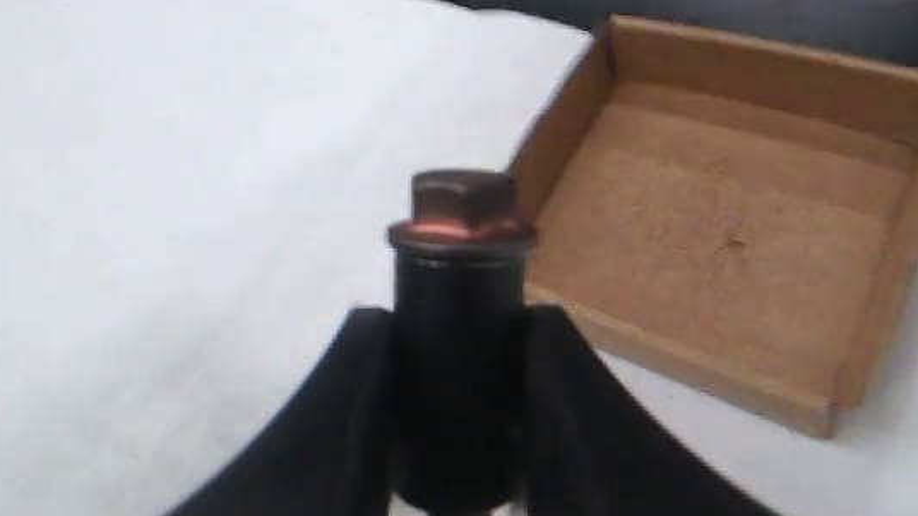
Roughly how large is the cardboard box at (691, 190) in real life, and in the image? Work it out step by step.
Physical size ≈ 16.6 cm
Edges: (530, 134), (913, 268)
Apparent size = sqrt((913 - 530)^2 + (268 - 134)^2) = 406 px
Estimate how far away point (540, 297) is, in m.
0.337
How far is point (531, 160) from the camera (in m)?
0.396
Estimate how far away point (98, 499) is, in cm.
37.8
